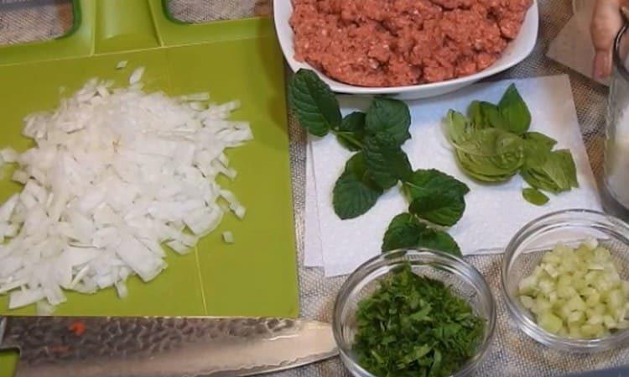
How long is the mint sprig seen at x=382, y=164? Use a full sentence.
The estimate for the length of the mint sprig seen at x=382, y=164 is 17.4 cm.
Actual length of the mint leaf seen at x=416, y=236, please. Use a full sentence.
The actual length of the mint leaf seen at x=416, y=236 is close to 5.0 cm.
